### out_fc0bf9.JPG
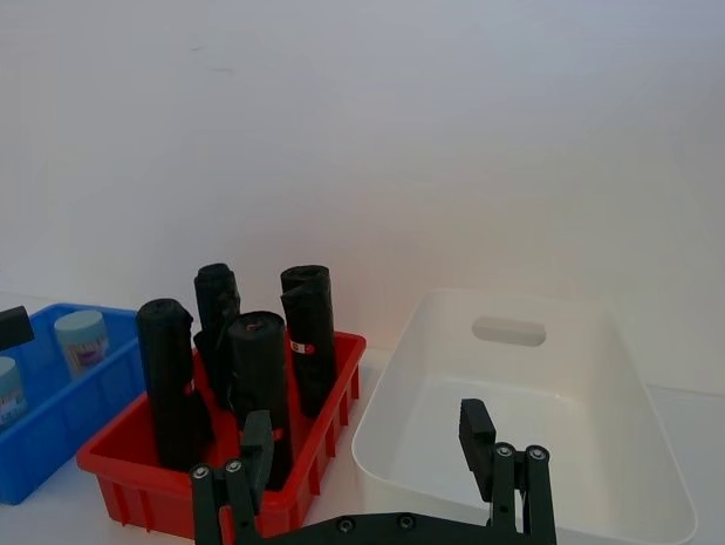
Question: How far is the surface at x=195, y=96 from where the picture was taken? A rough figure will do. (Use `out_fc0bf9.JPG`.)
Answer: Approx. 22 inches.

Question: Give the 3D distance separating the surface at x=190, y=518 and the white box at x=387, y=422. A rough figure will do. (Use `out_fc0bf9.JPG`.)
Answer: Approx. 7 inches.

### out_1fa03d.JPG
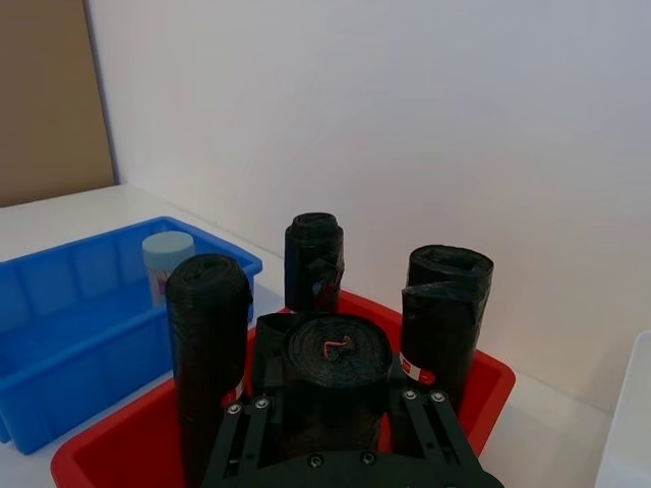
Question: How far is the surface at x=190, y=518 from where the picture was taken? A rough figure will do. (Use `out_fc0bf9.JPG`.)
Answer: Approx. 14 inches.

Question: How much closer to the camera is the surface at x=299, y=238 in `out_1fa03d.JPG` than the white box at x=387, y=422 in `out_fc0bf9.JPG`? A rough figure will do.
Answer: 5 inches.

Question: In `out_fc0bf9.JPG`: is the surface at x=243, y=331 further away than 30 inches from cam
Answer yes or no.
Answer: No.

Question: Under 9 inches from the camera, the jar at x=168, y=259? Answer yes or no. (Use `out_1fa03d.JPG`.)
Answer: No.

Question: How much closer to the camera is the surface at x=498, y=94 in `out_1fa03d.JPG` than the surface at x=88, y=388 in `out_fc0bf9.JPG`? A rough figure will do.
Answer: 5 inches.

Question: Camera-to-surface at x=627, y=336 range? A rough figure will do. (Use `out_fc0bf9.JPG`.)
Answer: Approx. 21 inches.

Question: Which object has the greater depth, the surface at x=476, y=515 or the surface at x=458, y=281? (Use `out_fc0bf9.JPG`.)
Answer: The surface at x=458, y=281.

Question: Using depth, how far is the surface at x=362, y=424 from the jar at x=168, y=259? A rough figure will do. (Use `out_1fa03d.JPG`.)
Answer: Approx. 12 inches.

